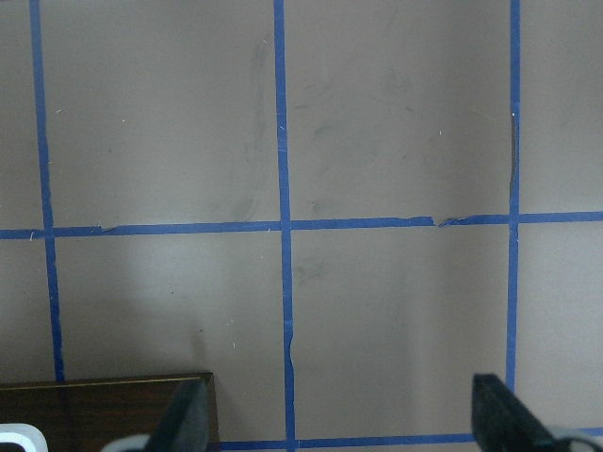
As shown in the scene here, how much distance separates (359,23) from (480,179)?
0.20 meters

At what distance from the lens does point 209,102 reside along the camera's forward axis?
442mm

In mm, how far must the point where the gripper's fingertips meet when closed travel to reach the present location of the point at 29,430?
307

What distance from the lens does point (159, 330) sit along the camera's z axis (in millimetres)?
462

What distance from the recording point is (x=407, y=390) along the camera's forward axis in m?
0.47

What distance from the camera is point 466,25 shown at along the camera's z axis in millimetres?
440

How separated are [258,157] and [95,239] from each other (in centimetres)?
18.9

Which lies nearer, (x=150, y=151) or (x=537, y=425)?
(x=537, y=425)

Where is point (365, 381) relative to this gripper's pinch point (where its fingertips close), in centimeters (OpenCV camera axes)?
(5.4, 10.9, 31.0)

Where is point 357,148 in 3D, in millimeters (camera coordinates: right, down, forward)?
(55, -80, 449)

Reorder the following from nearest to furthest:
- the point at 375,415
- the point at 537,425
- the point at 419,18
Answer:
the point at 537,425
the point at 419,18
the point at 375,415

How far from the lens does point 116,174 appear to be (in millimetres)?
447

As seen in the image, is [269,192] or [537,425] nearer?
[537,425]

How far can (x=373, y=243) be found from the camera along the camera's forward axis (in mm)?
457

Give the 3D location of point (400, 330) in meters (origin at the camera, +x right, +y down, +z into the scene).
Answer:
(0.103, 0.111, 0.466)

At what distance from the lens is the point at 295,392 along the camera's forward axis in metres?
0.47

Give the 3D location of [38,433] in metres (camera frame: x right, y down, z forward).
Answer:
(-0.208, 0.163, 0.341)

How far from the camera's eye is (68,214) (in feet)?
1.48

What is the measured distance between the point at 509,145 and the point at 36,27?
49.0 centimetres

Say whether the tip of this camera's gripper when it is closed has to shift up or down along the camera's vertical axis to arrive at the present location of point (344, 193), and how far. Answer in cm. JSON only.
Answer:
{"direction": "up", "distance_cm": 9.1}

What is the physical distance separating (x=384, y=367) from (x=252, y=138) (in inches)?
10.98

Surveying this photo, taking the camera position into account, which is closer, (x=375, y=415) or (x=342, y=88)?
(x=342, y=88)

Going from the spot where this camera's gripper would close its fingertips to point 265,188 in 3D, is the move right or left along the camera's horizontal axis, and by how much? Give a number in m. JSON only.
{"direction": "left", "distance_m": 0.051}

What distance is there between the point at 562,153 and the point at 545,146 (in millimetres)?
20

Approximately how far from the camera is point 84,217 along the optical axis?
0.45 metres

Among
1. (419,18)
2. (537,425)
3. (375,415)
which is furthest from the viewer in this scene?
(375,415)

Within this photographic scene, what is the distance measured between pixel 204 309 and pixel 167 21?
0.966 feet
